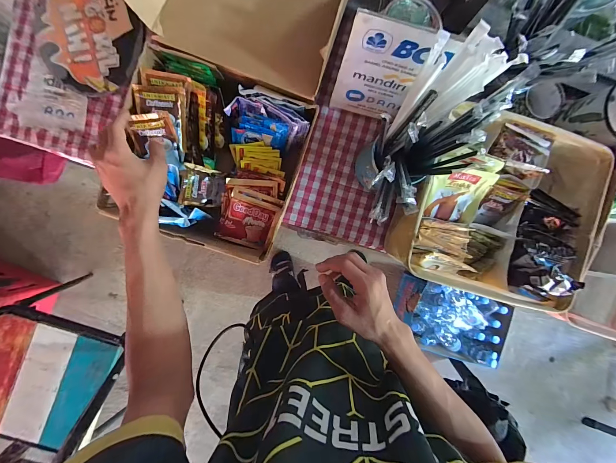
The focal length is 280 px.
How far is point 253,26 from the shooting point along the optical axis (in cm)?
41.7

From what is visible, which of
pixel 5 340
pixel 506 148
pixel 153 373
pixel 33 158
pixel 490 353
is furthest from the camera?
pixel 33 158

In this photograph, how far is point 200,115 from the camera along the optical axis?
440 mm

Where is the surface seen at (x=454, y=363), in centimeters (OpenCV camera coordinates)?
(71.3, 64.2, 135.1)

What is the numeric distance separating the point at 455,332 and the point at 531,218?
93.7cm

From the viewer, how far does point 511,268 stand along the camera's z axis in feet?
1.56

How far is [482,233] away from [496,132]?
171 mm

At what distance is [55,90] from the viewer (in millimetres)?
491

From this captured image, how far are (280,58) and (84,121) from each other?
0.37 metres

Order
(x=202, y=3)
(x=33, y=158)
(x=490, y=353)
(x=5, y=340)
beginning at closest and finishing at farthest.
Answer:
(x=202, y=3), (x=5, y=340), (x=490, y=353), (x=33, y=158)

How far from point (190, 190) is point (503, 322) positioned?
1.40 metres

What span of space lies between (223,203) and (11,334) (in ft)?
3.20

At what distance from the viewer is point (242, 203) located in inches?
18.17

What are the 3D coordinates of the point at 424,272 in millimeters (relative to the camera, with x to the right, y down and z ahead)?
(188, 67, 447)

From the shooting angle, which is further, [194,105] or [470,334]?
[470,334]

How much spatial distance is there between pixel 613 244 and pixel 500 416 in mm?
696

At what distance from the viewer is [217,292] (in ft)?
4.56

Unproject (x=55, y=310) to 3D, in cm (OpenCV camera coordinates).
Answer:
(-118.2, 36.9, 129.6)

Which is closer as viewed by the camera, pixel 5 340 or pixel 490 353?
pixel 5 340

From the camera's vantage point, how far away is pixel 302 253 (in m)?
1.42

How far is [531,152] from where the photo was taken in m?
0.47

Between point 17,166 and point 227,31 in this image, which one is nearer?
point 227,31

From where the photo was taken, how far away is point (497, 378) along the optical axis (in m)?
1.61
